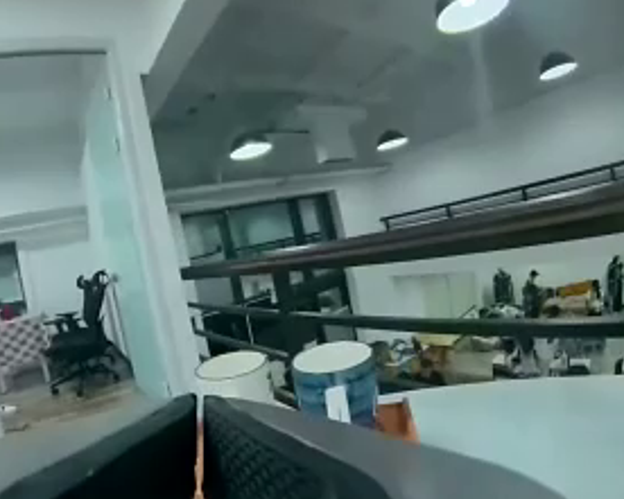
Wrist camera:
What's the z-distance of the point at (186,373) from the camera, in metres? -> about 1.632 metres
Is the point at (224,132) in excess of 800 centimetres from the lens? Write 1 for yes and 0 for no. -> 0
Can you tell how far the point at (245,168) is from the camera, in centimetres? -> about 495.6 centimetres
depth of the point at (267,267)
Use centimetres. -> about 126.0 centimetres
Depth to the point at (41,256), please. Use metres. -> about 3.435 metres
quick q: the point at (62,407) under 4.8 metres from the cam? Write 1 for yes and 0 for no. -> 1
